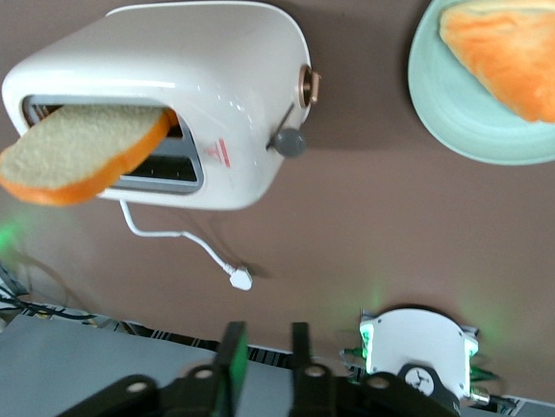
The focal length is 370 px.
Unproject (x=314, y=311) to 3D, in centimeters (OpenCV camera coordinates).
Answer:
(6.6, 18.6, 66.9)

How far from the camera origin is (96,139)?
0.264m

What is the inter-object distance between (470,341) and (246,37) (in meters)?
0.556

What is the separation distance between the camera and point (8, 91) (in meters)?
0.291

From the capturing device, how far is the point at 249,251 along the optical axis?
0.605 m

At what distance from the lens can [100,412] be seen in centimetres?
9.3

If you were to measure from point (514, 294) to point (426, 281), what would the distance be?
118 mm

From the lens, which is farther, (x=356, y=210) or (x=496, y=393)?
(x=496, y=393)

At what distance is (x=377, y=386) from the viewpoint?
9.8 centimetres

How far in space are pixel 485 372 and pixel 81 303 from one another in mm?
911

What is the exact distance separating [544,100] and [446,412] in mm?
306

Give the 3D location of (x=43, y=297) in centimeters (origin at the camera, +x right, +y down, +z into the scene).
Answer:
(-60.3, 22.9, 97.7)

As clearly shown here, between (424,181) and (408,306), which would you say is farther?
(408,306)

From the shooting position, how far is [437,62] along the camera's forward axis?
33.0 centimetres

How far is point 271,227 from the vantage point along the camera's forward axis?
0.552 m

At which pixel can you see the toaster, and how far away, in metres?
(173, 61), 0.251 metres

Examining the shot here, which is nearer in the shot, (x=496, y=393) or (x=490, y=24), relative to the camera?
(x=490, y=24)

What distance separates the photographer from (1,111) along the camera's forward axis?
55.0 centimetres
